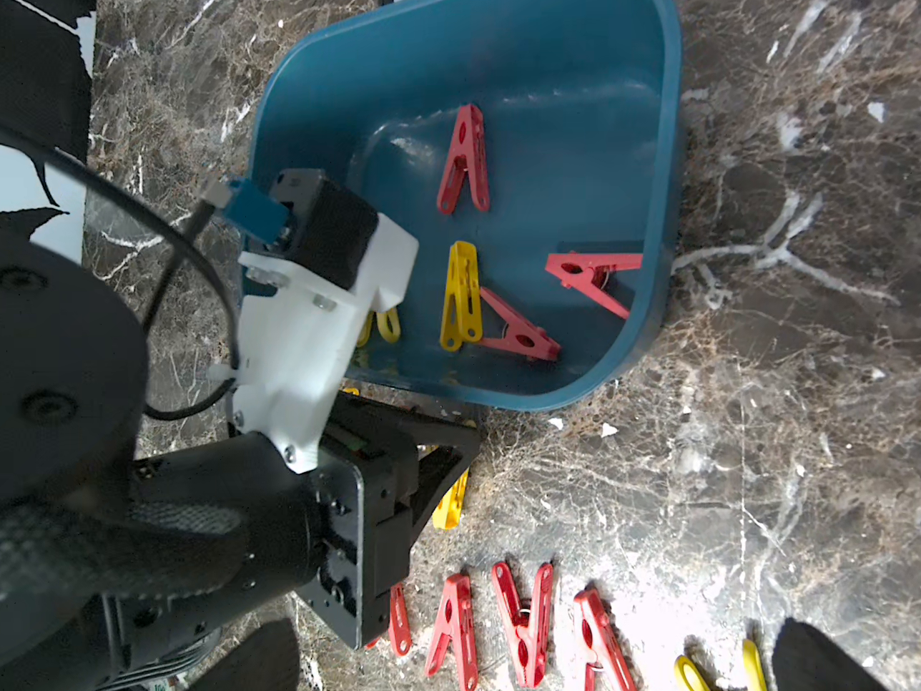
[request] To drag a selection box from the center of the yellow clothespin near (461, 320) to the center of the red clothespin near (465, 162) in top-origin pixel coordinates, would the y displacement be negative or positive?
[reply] Negative
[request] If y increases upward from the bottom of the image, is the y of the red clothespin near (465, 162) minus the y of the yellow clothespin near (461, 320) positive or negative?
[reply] Positive
